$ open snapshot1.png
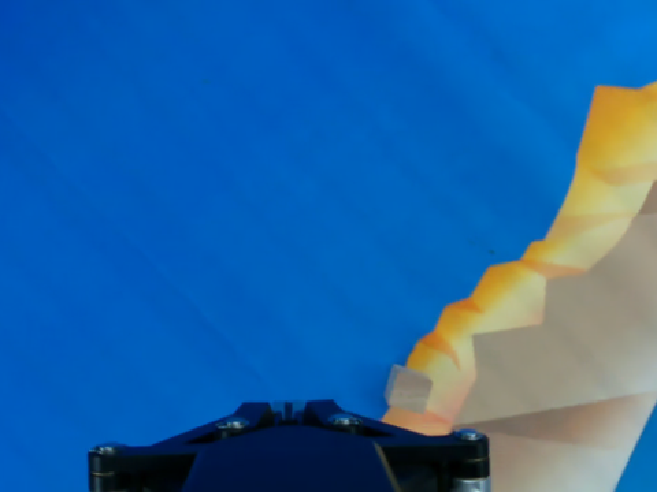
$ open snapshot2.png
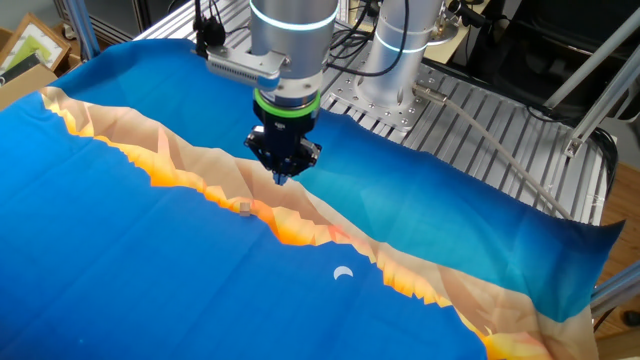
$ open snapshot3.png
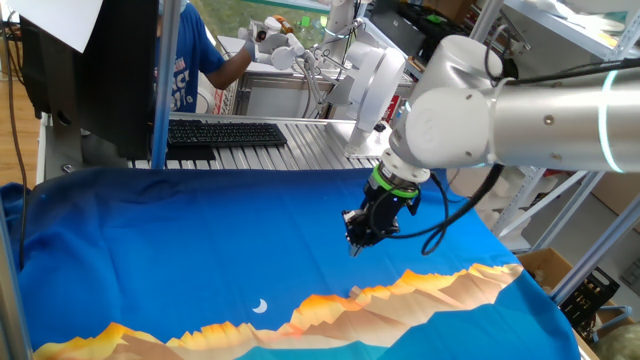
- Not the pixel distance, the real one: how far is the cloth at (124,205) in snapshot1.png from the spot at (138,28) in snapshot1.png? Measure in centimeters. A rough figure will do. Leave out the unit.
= 10
